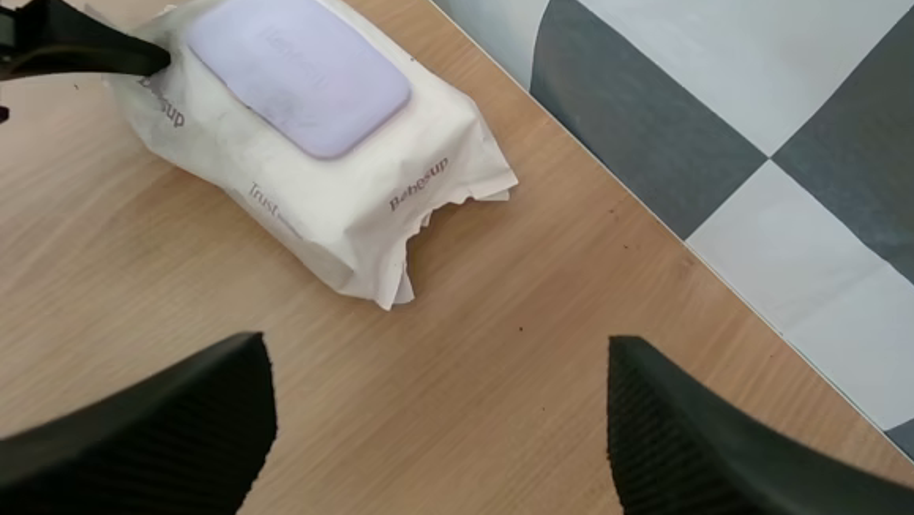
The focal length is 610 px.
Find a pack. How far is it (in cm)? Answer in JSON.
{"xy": [341, 204], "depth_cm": 29.0}
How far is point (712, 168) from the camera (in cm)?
35.0
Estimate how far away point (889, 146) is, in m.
0.266
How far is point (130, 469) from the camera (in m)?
0.075
